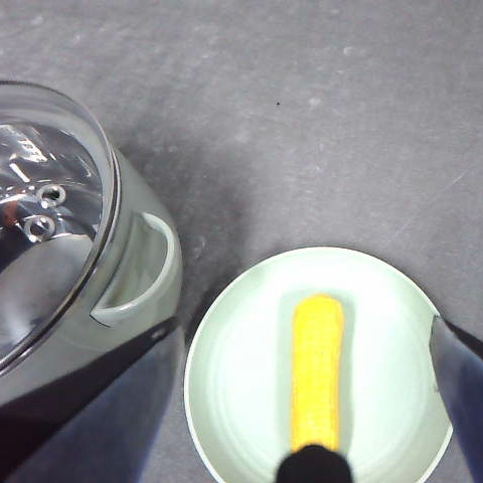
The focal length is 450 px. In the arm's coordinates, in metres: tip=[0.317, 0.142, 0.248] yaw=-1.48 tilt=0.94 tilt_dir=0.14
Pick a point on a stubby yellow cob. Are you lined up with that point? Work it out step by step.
Stubby yellow cob: at (317, 324)
Spot straight below the gripper: (323, 440)
Offset right in the image ≈ -0.003 m
Offset up in the image ≈ 0.078 m
Image right, in the arm's axes = (cos(yaw), sin(yaw)) = (cos(-1.48), sin(-1.48)) = (0.091, -0.996)
Image up, in the arm's axes = (-sin(yaw), cos(yaw)) = (0.996, 0.091)
Move = offset right * image right + offset up * image up = -0.003 * (0.091, -0.996) + 0.078 * (0.996, 0.091) = (0.077, 0.010) m
New position = tip + move = (0.317, 0.142) + (0.077, 0.010) = (0.394, 0.152) m
Length of the move = sqrt(0.077^2 + 0.010^2) = 0.078 m
Lined up (within 0.02 m)? 0.078 >= 0.02, so no
